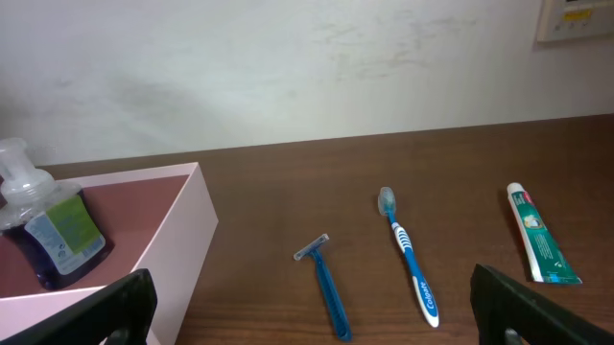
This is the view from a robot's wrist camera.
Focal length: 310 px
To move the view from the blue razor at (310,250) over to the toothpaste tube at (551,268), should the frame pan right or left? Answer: right
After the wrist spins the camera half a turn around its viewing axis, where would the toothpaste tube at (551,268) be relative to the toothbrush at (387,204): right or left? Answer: left
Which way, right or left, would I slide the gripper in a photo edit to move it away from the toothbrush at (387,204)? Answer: left
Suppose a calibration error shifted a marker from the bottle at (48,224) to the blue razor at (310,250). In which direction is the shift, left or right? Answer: right
